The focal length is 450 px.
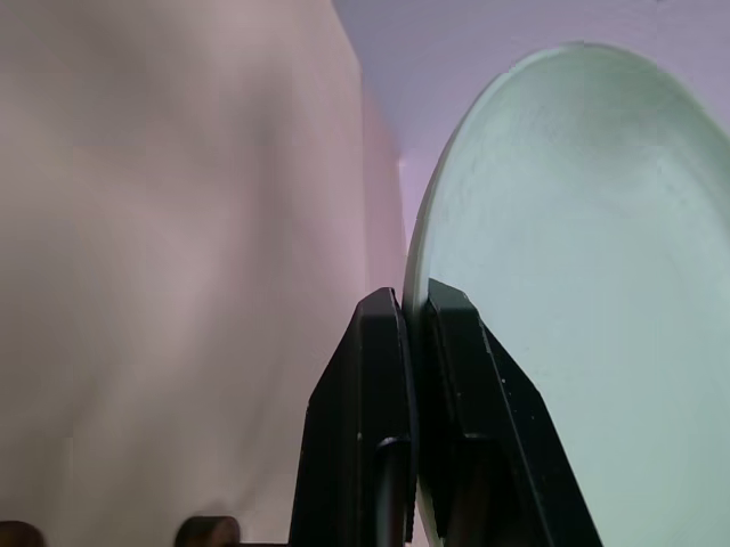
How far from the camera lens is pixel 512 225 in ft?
0.422

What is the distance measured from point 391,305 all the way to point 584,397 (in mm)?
85

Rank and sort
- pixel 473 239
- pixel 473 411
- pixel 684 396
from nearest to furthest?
pixel 473 411
pixel 473 239
pixel 684 396

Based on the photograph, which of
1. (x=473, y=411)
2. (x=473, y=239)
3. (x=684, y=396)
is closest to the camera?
(x=473, y=411)

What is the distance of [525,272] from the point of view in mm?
129

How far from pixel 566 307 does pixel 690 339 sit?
65mm

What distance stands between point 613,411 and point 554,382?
0.084 feet

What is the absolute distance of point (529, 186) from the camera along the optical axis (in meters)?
0.134

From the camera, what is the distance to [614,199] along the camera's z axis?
155 mm

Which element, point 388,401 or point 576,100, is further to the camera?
point 576,100

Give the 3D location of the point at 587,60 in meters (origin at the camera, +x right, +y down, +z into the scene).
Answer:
(0.067, -0.062, 0.131)

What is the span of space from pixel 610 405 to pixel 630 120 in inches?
3.76

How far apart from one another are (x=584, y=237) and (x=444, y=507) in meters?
0.110

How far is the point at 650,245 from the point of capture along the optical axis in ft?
0.533

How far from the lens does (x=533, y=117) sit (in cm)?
12.9

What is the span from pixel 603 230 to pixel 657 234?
1.20 inches

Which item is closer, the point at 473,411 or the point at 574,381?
the point at 473,411

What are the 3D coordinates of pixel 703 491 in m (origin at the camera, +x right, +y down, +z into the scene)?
(0.110, 0.070, 0.143)

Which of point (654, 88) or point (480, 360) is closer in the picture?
point (480, 360)

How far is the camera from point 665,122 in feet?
0.518

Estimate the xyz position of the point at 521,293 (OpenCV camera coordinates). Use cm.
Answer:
(4.6, 0.6, 12.7)

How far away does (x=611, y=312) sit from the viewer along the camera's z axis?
145 millimetres

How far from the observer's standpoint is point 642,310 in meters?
0.153
